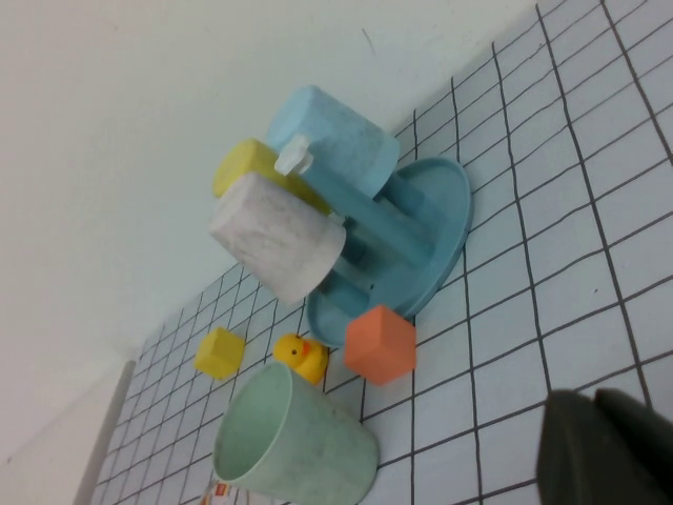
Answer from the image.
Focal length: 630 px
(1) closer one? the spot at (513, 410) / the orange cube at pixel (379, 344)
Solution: spot at (513, 410)
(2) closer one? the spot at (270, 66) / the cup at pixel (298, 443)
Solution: cup at pixel (298, 443)
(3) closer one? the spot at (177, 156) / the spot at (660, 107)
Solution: spot at (660, 107)
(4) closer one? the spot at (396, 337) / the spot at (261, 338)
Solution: spot at (396, 337)
